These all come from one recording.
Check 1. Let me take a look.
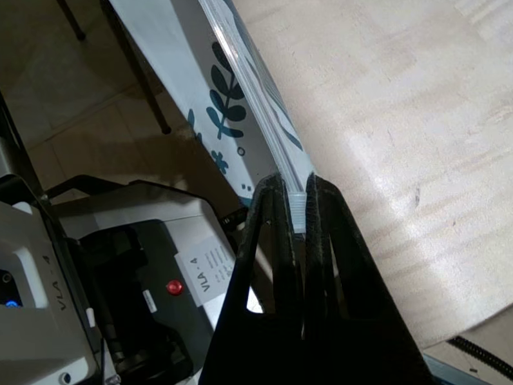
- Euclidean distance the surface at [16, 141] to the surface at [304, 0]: 40.4 centimeters
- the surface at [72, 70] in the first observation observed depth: 123.0 centimeters
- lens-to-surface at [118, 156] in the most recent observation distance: 113.4 centimeters
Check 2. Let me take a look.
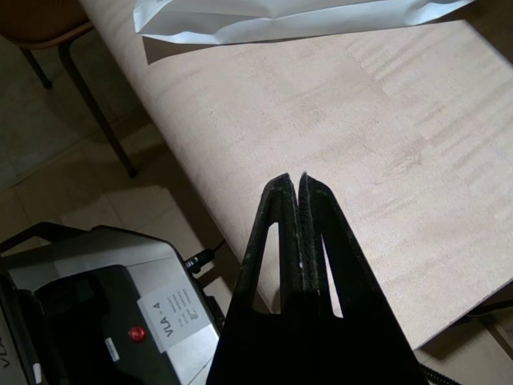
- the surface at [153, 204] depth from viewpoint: 110.8 centimeters
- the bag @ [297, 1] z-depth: 26.9 centimeters
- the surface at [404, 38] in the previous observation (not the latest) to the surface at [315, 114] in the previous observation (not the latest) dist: 7.2 centimeters
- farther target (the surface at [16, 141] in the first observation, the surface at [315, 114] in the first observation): The surface at [16, 141] in the first observation
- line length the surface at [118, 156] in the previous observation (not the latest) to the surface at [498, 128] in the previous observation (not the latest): 104.1 centimeters
